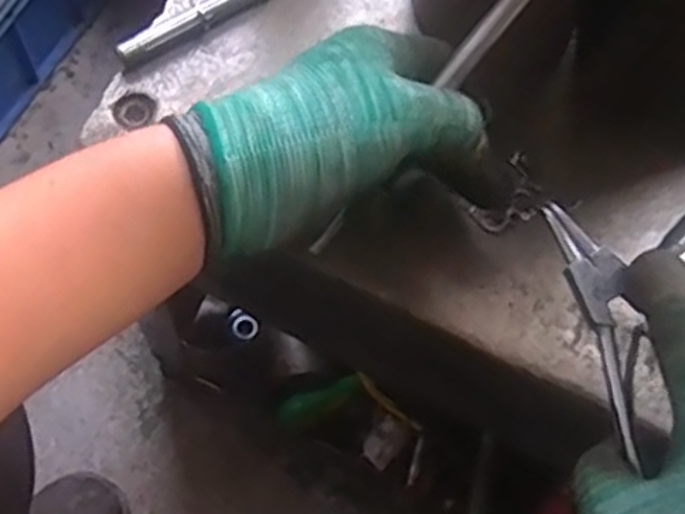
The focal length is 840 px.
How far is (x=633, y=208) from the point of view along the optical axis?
0.44 metres

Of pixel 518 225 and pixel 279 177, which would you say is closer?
pixel 279 177

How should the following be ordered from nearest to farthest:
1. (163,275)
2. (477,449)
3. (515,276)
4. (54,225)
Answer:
1. (54,225)
2. (163,275)
3. (515,276)
4. (477,449)

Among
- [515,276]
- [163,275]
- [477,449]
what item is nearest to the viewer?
[163,275]

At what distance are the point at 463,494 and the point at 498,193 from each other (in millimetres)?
457

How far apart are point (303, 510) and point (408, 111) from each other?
1.810ft

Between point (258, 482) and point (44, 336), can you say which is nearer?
point (44, 336)

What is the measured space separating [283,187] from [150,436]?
21.32 inches

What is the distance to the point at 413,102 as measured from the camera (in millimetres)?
327

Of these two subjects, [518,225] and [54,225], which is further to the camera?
[518,225]

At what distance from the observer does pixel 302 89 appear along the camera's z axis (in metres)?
0.33

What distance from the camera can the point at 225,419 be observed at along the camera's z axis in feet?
2.65

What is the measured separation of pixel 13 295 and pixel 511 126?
0.27 m

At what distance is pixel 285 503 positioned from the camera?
2.586ft

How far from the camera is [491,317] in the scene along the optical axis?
407 millimetres

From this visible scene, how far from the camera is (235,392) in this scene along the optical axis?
0.81m

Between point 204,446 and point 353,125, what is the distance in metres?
0.55

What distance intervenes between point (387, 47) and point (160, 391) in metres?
0.54

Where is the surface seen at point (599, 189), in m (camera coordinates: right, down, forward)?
(0.127, -0.033, 0.441)

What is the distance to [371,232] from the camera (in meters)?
0.40

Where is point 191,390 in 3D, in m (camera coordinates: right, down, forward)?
(-0.148, 0.131, 0.809)

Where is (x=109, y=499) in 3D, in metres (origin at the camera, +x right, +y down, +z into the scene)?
(-0.213, 0.222, 0.739)

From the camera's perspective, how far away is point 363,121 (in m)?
0.32
